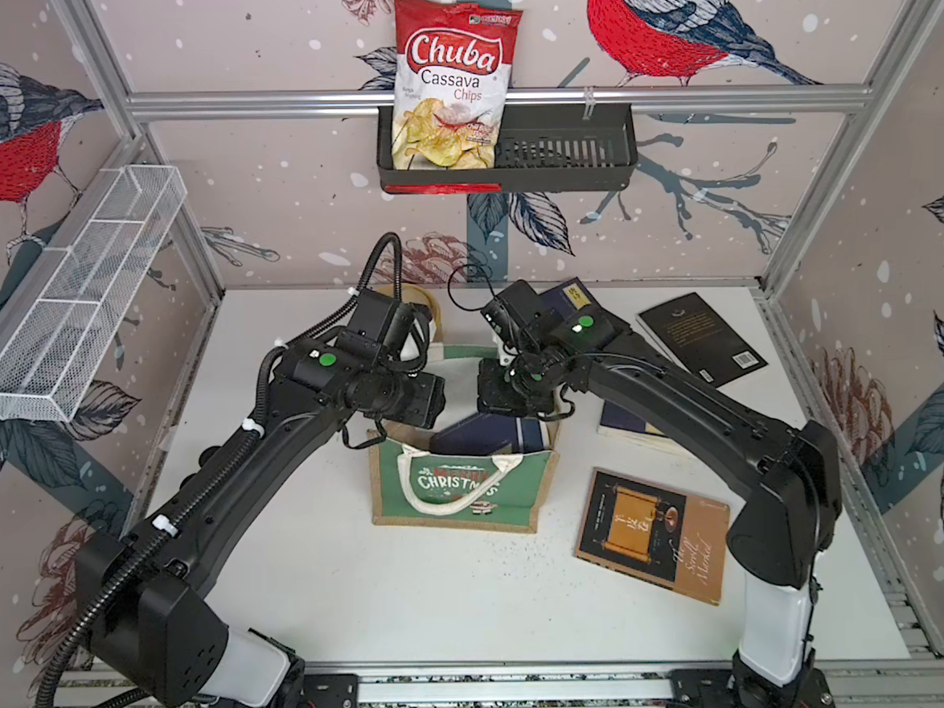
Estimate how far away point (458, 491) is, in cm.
84.0
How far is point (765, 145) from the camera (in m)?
1.041
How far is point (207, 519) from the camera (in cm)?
44.4
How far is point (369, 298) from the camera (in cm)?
61.7
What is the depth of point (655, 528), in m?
0.882
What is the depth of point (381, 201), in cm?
113.3
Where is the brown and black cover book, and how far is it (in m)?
(649, 531), 0.879 m
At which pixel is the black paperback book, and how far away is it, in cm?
(688, 320), 115.0 cm
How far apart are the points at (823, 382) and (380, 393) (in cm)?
91.4
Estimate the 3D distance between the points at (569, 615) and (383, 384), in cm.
46.4
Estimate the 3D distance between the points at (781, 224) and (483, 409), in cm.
81.4
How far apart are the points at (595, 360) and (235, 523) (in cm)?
36.9
